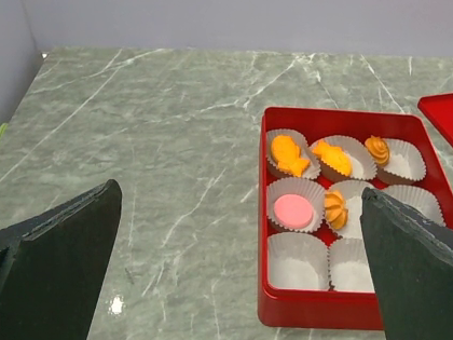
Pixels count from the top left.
how far is the red box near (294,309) off the gripper centerline, left or right?
Options: left: 39 millimetres | right: 39 millimetres
Answer: right: 39 millimetres
The pink cookie - right of the hand or not?
Options: No | Yes
Answer: Yes
Work out how far the pink cookie is from the camera's viewpoint.
Options: 948 millimetres | 478 millimetres | 674 millimetres | 1335 millimetres
Answer: 478 millimetres
Along the direction of approach, how far does the red box lie ahead of the tips?
Options: 19 millimetres | 41 millimetres
Answer: 41 millimetres
